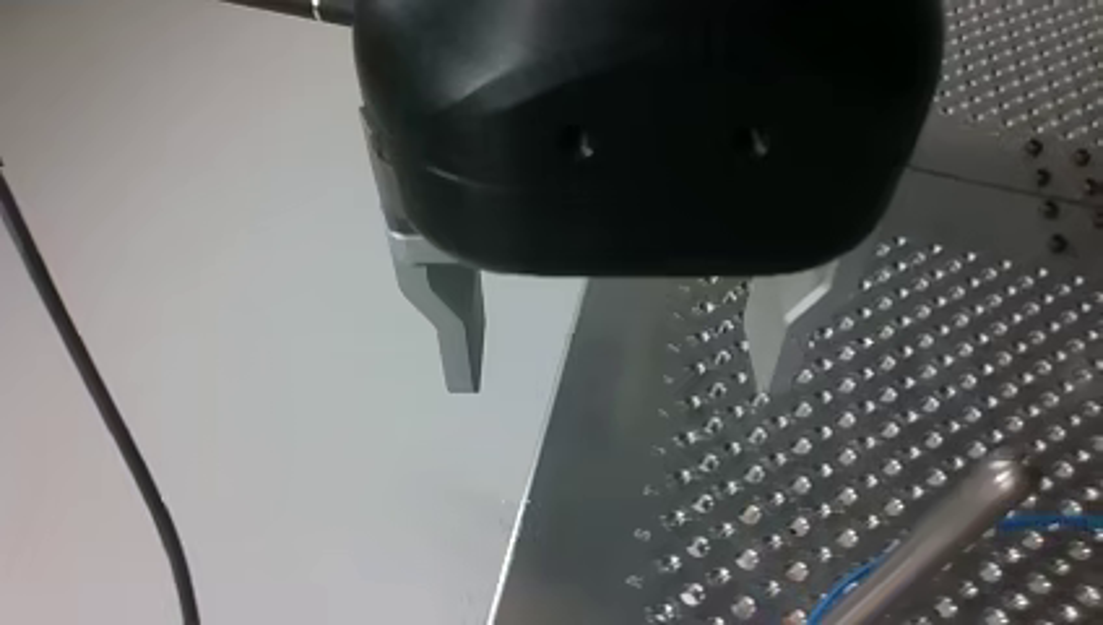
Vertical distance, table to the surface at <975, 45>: 0 millimeters
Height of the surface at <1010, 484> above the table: 153 millimeters
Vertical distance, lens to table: 302 millimeters
